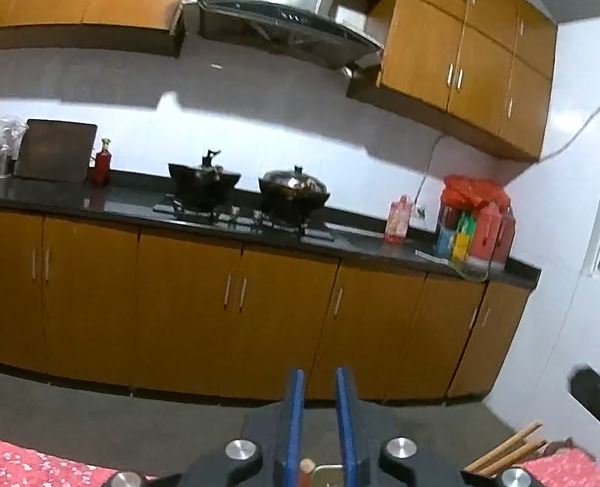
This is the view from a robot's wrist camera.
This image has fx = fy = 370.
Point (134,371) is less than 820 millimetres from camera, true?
Nope
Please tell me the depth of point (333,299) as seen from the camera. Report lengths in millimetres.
1477 millimetres
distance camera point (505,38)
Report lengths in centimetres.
162.3 centimetres
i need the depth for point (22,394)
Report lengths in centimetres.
112.3 centimetres
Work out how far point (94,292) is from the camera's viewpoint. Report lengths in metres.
1.226 metres
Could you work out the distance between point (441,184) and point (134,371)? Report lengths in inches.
75.9 inches
